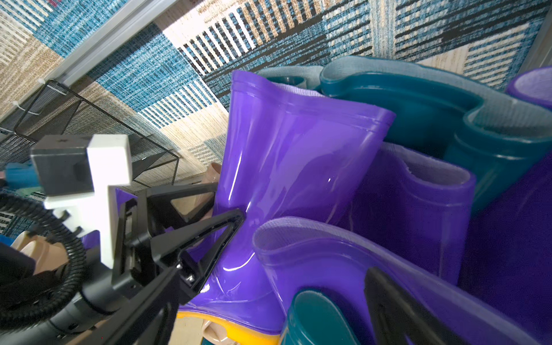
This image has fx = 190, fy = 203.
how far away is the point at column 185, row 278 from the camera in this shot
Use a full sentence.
The picture puts the point at column 185, row 278 at a depth of 17.5cm.

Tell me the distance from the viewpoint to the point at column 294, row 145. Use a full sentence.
The range from the camera to the point at column 294, row 145 is 19.2cm.

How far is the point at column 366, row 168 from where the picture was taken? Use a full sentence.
The depth of the point at column 366, row 168 is 18.2cm.

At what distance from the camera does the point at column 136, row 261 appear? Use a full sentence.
By my estimate, the point at column 136, row 261 is 16.1cm from the camera.

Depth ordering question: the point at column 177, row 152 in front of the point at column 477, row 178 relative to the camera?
no

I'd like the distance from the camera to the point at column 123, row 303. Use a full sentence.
By my estimate, the point at column 123, row 303 is 16.7cm from the camera.

